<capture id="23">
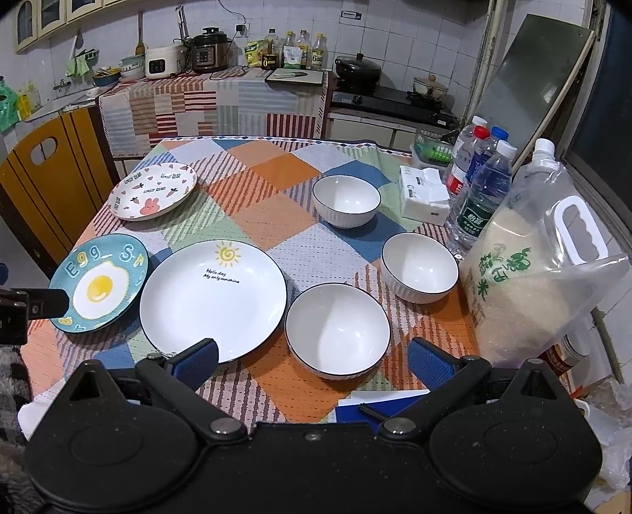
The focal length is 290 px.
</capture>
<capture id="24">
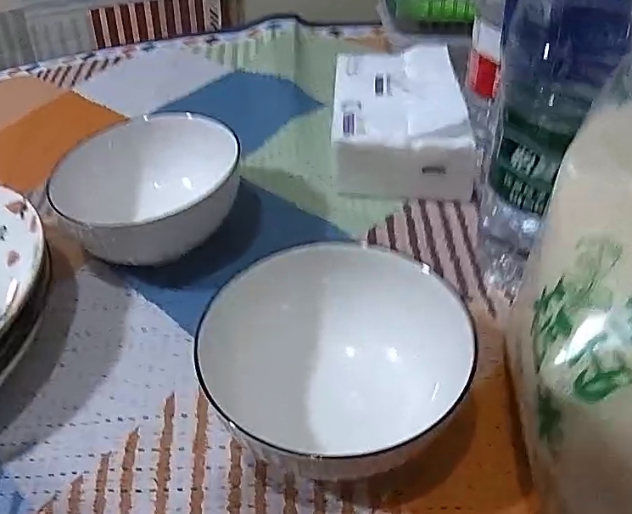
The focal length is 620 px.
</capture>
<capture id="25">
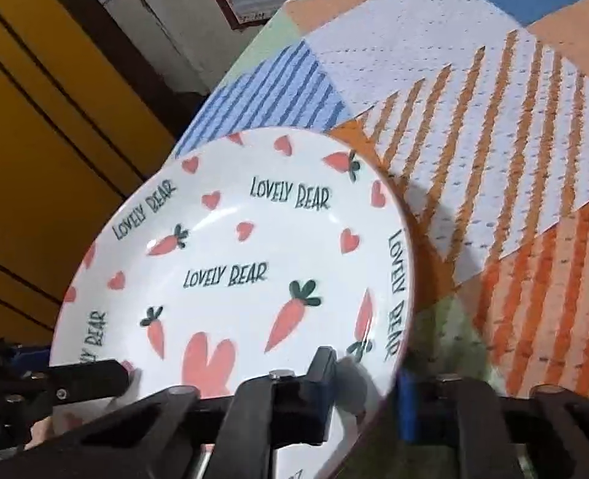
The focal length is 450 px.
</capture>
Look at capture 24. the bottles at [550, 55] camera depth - 27.9cm
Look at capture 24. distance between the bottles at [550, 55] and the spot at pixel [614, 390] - 17.4cm
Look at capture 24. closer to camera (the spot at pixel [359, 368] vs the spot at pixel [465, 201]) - The spot at pixel [359, 368]
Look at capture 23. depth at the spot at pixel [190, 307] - 38.3cm
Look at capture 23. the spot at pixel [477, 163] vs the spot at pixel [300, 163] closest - The spot at pixel [477, 163]
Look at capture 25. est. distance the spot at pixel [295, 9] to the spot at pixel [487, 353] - 34.6cm
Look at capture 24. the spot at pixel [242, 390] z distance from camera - 28.6cm
